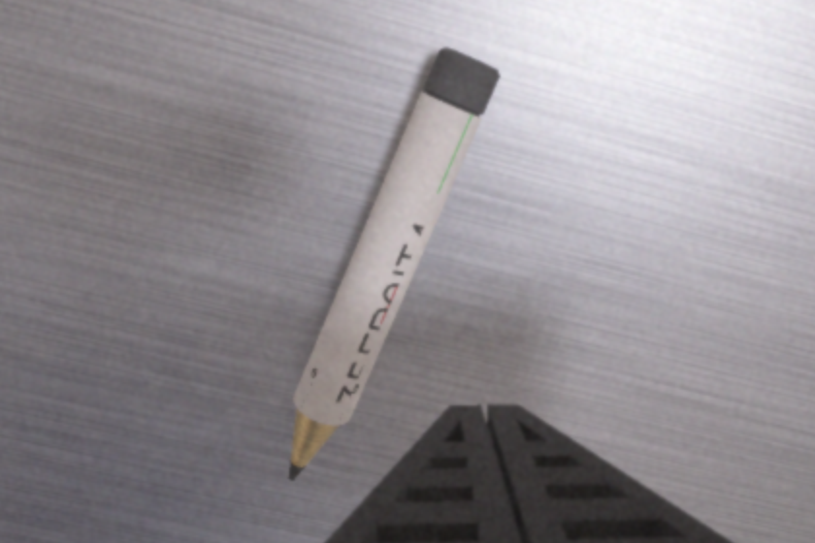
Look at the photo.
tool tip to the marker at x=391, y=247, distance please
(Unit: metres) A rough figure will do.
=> about 0.05 metres
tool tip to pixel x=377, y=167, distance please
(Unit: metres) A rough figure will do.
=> about 0.07 metres
